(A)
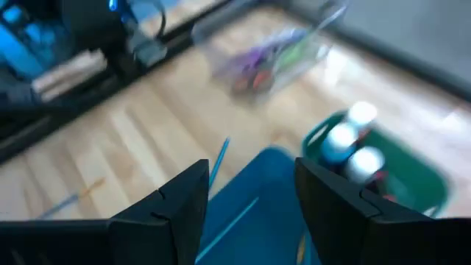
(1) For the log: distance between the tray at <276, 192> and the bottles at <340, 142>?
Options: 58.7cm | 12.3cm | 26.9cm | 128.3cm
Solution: 12.3cm
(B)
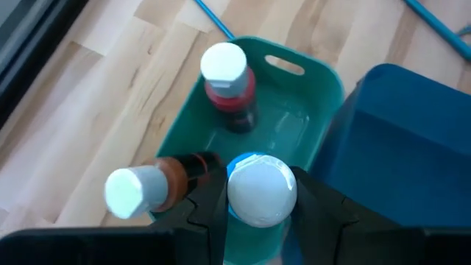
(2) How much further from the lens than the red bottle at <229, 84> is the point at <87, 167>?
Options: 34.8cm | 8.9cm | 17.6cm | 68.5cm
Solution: 8.9cm
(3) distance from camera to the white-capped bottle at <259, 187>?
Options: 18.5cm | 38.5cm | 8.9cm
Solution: 8.9cm
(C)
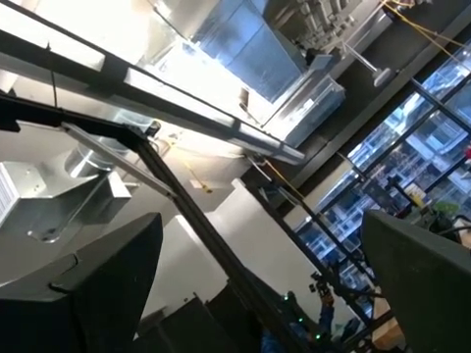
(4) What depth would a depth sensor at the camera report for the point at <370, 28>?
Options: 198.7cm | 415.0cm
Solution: 415.0cm
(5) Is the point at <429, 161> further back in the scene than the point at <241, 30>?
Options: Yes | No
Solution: Yes
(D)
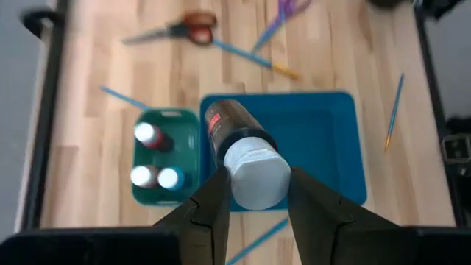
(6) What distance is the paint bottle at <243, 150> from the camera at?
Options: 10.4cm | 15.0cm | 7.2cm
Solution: 10.4cm
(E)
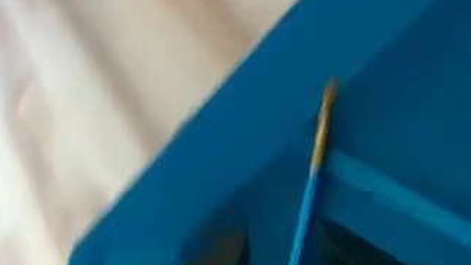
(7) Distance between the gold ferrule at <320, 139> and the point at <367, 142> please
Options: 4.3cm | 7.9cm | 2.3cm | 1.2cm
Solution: 2.3cm
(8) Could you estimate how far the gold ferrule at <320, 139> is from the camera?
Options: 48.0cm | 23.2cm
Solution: 23.2cm
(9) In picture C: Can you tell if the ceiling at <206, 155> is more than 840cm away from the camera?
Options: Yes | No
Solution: No
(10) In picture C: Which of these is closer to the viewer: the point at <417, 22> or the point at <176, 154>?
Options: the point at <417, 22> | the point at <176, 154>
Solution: the point at <176, 154>
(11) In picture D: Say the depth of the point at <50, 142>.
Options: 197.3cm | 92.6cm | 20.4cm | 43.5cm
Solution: 43.5cm
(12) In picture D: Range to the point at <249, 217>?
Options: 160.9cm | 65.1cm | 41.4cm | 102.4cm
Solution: 41.4cm
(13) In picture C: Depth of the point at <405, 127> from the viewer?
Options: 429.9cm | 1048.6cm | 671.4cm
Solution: 429.9cm
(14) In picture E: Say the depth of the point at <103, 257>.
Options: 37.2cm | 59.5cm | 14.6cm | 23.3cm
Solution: 23.3cm
